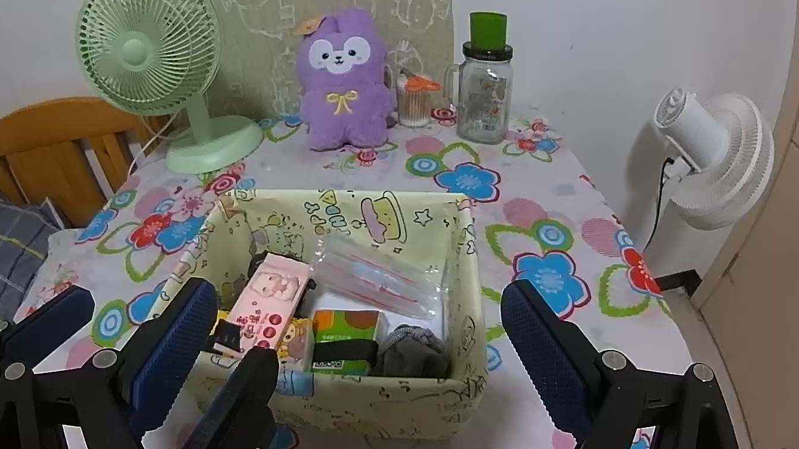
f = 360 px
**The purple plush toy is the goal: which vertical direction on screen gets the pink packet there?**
up

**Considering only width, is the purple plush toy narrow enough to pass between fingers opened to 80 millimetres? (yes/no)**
no

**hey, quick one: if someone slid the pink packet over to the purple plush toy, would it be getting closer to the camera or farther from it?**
farther

